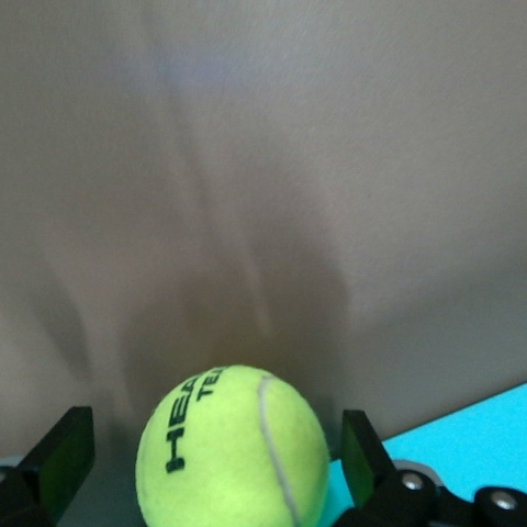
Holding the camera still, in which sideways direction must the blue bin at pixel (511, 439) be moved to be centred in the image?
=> left
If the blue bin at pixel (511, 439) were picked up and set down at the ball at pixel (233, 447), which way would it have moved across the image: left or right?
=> left
